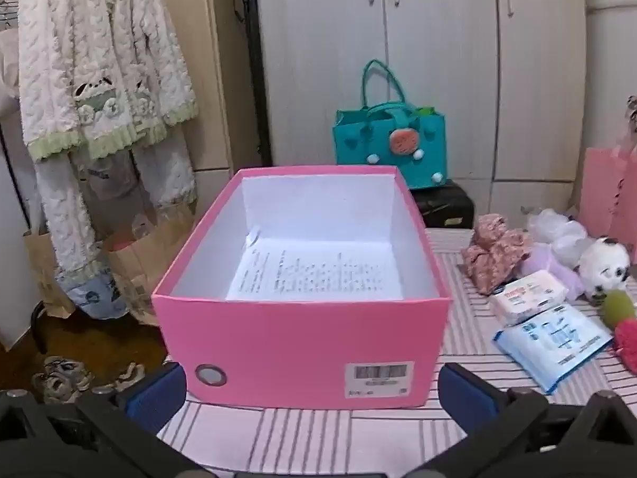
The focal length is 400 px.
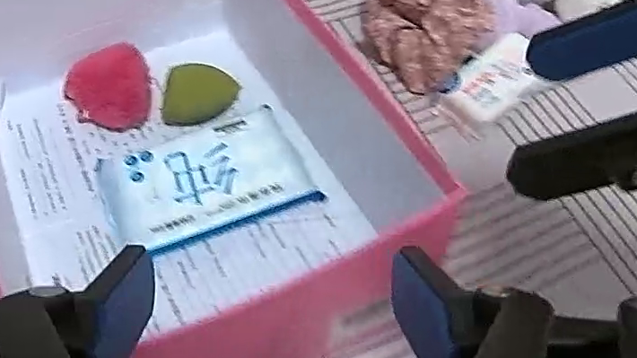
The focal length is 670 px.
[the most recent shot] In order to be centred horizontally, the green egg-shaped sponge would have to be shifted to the right.
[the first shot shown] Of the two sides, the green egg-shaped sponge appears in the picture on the right.
